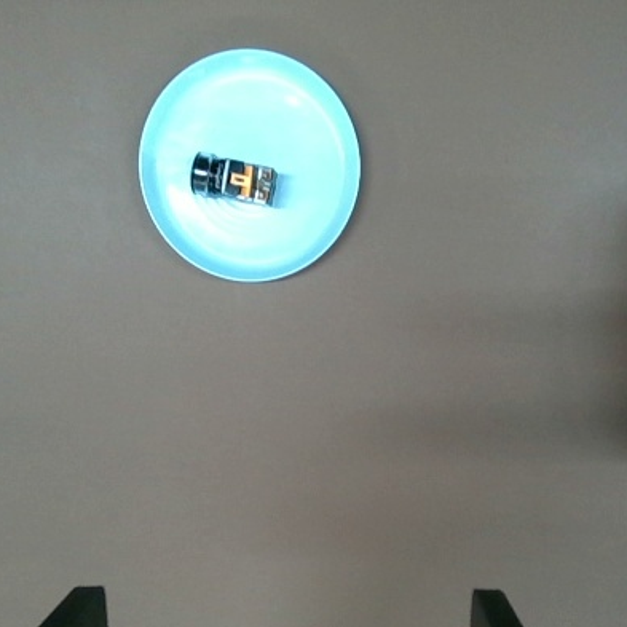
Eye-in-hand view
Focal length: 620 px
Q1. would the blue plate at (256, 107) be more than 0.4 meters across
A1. no

